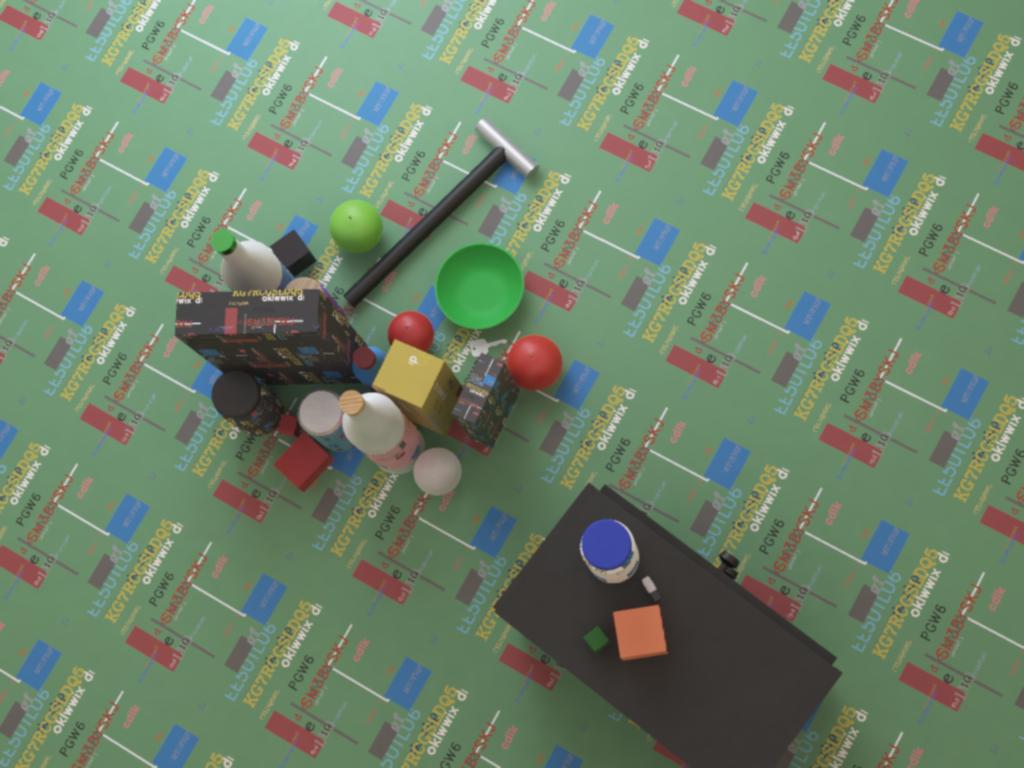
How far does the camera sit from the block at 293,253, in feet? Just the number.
7.4

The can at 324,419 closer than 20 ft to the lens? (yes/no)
Yes.

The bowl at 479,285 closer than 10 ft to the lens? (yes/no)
Yes.

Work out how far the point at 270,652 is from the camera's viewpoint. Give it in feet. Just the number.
7.1

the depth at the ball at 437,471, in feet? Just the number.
7.0

